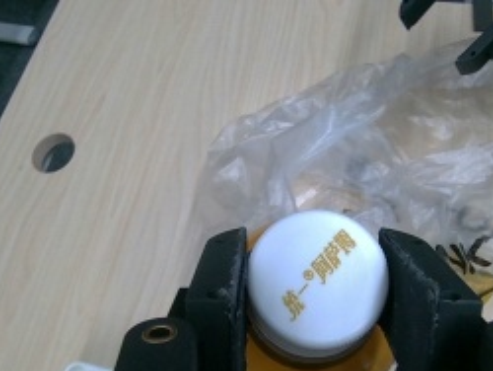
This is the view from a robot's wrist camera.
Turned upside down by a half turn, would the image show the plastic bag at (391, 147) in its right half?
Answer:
no
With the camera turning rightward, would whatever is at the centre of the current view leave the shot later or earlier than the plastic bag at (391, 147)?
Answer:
earlier
